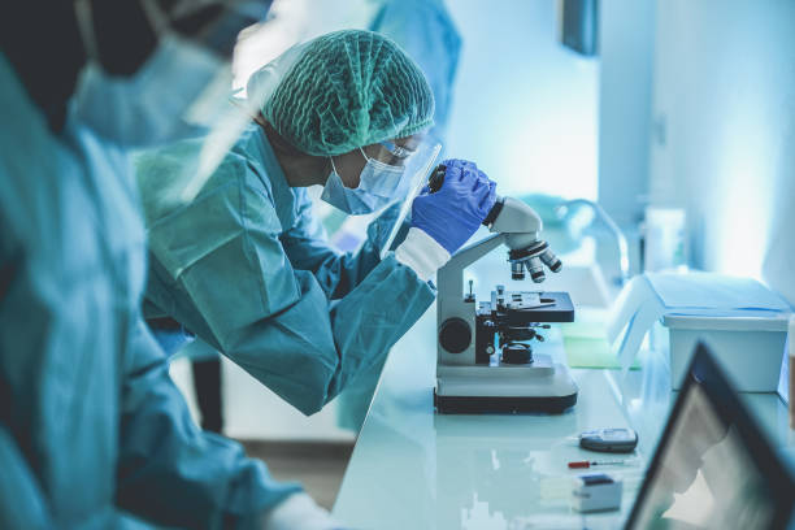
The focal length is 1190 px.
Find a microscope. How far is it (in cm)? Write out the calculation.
Position in the image: (499, 325)
Edge pixels: (499, 411), (502, 198)
Size in the image = √((502 - 499)² + (411 - 198)²) = 213 px
Real size ≈ 31.8 cm
Depth = focal length · real size / size in the image = 1190 · 31.8 / 213 = 177.7 cm
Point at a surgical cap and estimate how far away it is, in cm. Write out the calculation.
Position in the image: (346, 94)
Edge pixels: (250, 95), (430, 90)
Size in the image = √((430 - 250)² + (95 - 90)²) = 180 px
Real size ≈ 26.3 cm
Depth = focal length · real size / size in the image = 1190 · 26.3 / 180 = 173.9 cm
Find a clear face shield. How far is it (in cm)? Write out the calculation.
Position in the image: (412, 182)
Edge pixels: (382, 257), (430, 138)
Size in the image = √((430 - 382)² + (257 - 138)²) = 128 px
Real size ≈ 20.1 cm
Depth = focal length · real size / size in the image = 1190 · 20.1 / 128 = 186.9 cm
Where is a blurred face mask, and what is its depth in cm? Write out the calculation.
Position in the image: (152, 95)
Edge pixels: (81, 120), (227, 68)
Size in the image = √((227 - 81)² + (120 - 68)²) = 155 px
Real size ≈ 15.2 cm
Depth = focal length · real size / size in the image = 1190 · 15.2 / 155 = 116.7 cm
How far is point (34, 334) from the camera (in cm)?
113.0
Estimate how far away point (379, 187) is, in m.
1.830
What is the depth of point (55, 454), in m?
1.143
